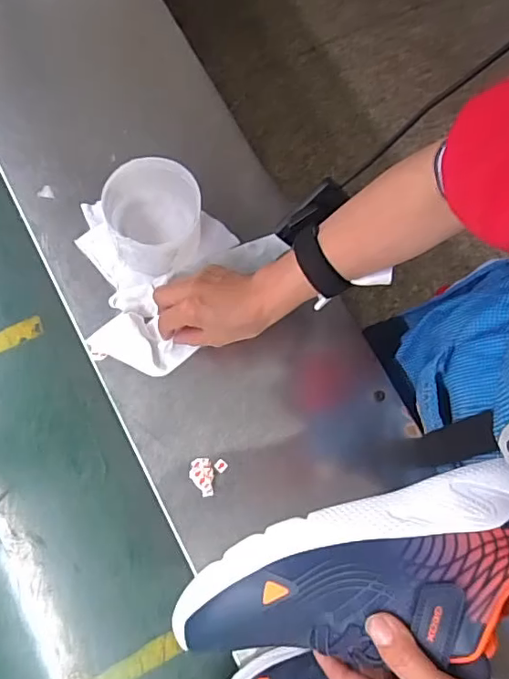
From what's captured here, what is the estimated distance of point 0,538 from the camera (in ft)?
1.726

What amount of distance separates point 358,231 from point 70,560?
1.356 ft

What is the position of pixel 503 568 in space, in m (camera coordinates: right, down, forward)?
(0.148, 0.136, 0.319)

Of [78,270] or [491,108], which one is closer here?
[491,108]

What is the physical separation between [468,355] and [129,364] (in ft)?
1.062

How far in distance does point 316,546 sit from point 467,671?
10.5 cm

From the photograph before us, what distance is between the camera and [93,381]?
561 mm

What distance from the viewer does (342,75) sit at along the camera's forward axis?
1482mm

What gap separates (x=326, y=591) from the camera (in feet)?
1.073

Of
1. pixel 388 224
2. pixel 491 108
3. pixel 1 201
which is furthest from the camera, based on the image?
pixel 1 201

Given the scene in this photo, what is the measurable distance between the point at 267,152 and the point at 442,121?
1.626 ft

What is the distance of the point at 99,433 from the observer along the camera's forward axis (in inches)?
21.79

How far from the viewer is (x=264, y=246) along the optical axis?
0.583 m

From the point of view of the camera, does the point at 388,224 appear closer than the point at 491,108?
No

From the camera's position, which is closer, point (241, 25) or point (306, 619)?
point (306, 619)

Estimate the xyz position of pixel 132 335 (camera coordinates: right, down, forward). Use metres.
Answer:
(-0.125, -0.004, 0.548)

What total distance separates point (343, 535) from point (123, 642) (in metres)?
0.294

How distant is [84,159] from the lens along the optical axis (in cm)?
60.4

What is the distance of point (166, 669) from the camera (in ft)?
1.658

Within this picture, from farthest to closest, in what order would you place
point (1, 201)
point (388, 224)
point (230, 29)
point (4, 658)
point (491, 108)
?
point (230, 29), point (1, 201), point (4, 658), point (388, 224), point (491, 108)

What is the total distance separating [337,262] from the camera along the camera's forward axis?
0.435m

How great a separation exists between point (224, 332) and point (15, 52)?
0.458 meters

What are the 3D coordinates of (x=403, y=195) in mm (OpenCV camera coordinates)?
(108, -104, 386)
